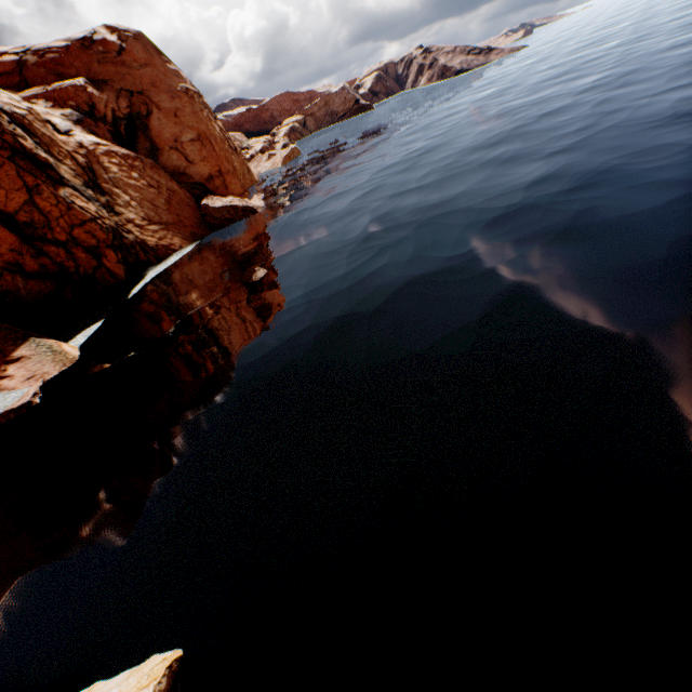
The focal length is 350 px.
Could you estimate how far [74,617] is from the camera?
7.54 metres

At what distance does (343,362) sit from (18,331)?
20.4 meters

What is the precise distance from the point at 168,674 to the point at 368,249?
1728cm

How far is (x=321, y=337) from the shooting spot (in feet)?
43.2

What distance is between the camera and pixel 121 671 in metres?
6.44

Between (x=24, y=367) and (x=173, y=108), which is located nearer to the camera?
(x=24, y=367)

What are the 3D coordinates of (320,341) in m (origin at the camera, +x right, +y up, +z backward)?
(-0.96, 0.18, -13.03)

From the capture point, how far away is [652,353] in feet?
27.1

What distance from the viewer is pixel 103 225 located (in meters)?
25.8

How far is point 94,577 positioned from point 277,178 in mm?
50723

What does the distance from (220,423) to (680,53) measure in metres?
51.5

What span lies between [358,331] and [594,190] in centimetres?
1316

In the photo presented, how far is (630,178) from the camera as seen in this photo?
619 inches

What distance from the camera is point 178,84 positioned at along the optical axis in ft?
130

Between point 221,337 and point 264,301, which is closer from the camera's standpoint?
point 221,337

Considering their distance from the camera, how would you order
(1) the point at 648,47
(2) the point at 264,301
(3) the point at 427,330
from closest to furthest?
(3) the point at 427,330, (2) the point at 264,301, (1) the point at 648,47

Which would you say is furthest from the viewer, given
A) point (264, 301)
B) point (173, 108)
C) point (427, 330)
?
point (173, 108)

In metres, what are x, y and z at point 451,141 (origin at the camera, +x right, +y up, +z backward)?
(10.25, 19.91, -33.62)

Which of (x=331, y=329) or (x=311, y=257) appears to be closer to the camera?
(x=331, y=329)

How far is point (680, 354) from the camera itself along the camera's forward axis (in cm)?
802

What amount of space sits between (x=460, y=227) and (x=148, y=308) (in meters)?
19.3

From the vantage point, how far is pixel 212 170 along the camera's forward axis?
40.8 meters

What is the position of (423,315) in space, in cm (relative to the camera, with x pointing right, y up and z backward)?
(277, 110, -1238)
